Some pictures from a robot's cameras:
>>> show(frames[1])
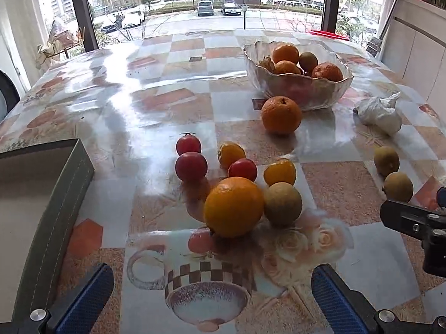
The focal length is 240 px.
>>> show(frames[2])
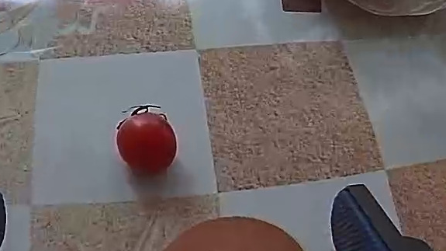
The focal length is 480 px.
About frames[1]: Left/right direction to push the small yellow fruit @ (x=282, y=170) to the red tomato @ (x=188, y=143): left.
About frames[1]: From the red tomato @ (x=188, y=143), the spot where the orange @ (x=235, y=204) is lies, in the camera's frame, 3.1 centimetres right, 4.5 centimetres down and 5.2 centimetres back.
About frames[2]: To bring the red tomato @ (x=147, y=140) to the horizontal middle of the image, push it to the right.
